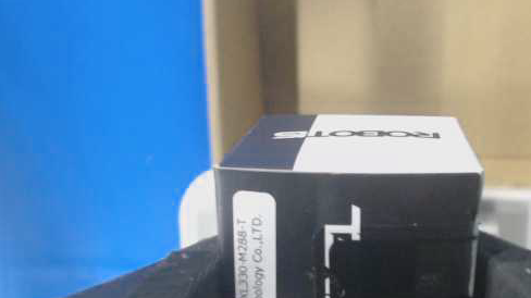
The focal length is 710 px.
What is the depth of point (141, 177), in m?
0.447
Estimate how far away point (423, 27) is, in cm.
39.1
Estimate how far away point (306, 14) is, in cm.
40.1
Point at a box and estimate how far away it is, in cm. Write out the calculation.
Location: (346, 212)
Opposite edges: (223, 282), (471, 282)
Apparent span = 471 − 223 = 248 px
Actual span ≈ 4.5 cm
Distance = focal length × actual span ÷ apparent span = 710 × 4.5 ÷ 248 = 12.9 cm
